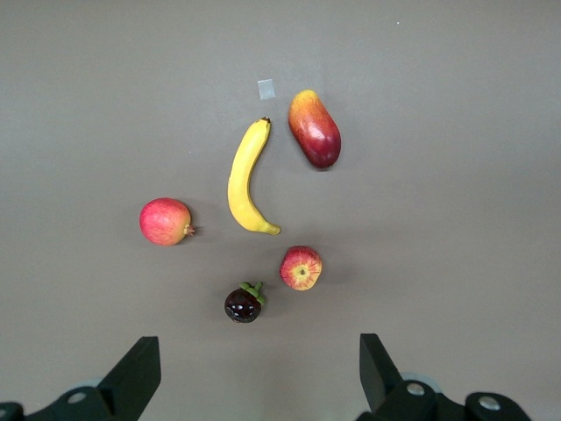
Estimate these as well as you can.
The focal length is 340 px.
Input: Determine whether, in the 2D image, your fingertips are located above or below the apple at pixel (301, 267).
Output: Below.
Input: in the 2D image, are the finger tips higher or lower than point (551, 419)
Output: Higher.
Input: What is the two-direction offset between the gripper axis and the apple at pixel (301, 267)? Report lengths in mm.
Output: Right 37 mm; down 53 mm.
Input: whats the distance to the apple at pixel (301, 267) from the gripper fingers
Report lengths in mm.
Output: 368 mm.
